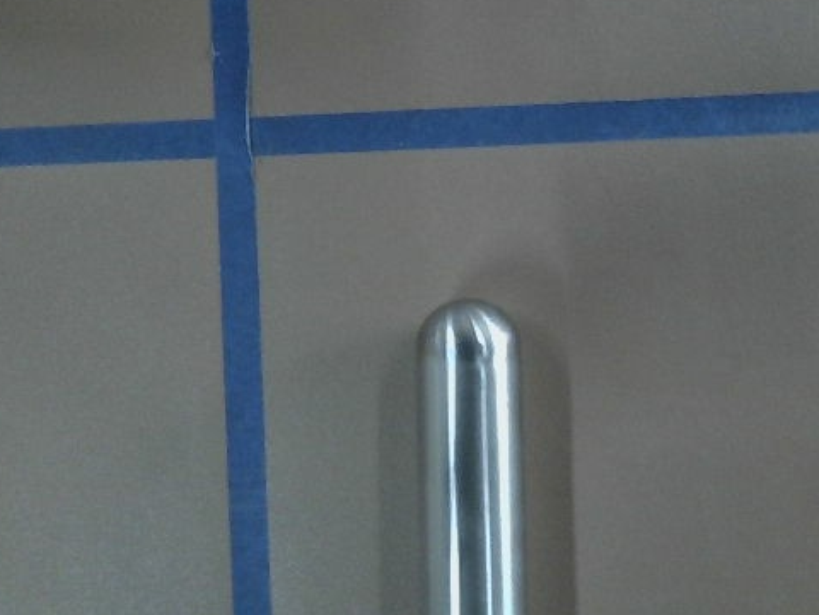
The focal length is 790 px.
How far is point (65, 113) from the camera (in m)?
0.202
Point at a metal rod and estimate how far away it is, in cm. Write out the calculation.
Position in the image: (468, 357)
Endpoints: (426, 467), (521, 464)
Apparent size = sqrt((521 - 426)^2 + (467 - 464)^2) = 95 px
Physical size: about 2.2 cm
Depth = focal length * physical size / apparent size = 790 * 2.2 / 95 = 18.3 cm
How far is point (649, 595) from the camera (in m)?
0.192
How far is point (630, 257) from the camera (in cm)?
19.2
